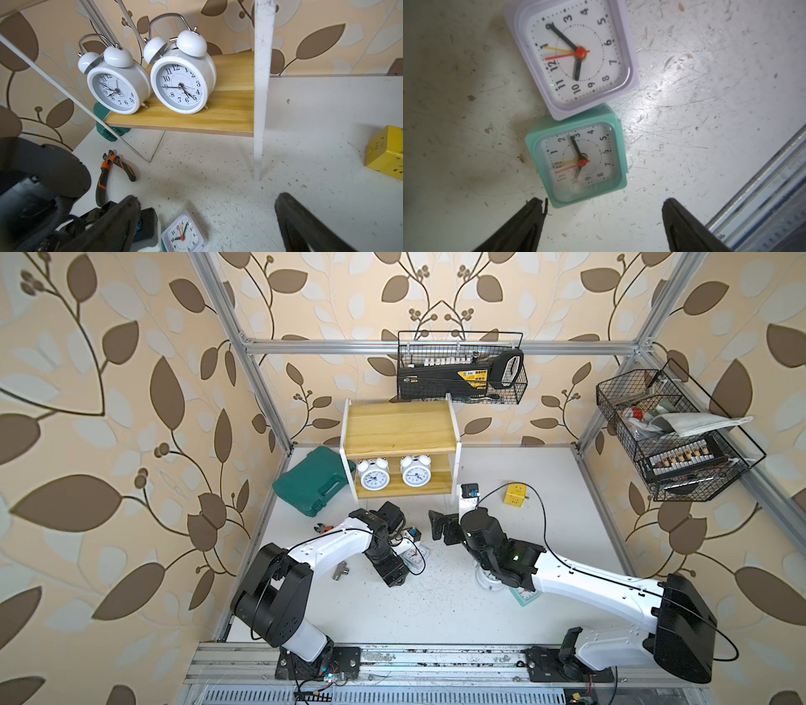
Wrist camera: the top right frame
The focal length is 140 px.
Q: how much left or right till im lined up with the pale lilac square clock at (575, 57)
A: Left by 1.6 cm.
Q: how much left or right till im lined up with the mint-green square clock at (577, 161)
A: Left by 1.9 cm.
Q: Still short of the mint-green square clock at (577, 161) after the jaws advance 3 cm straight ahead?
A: No.
